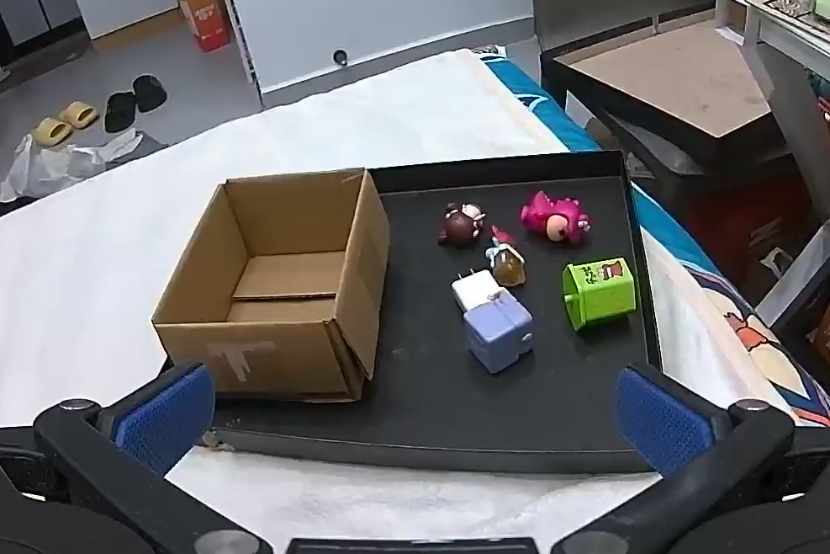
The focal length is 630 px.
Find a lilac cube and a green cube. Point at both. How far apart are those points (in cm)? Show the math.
Lilac cube: at (499, 333), depth ≈ 47.7 cm
Green cube: at (600, 293), depth ≈ 48.5 cm
Offset in the image plane ≈ 8.8 cm
Depth offset = 48.5 - 47.7 = 0.8 cm
Distance = sqrt(offset in the image plane^2 + depth offset^2) = sqrt(8.8^2 + 0.8^2) = 8.8 cm
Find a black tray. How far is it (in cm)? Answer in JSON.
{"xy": [480, 443], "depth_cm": 45.1}
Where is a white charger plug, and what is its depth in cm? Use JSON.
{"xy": [473, 289], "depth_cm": 54.8}
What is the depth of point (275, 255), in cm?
65.3
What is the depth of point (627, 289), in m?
0.487
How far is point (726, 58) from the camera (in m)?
0.869
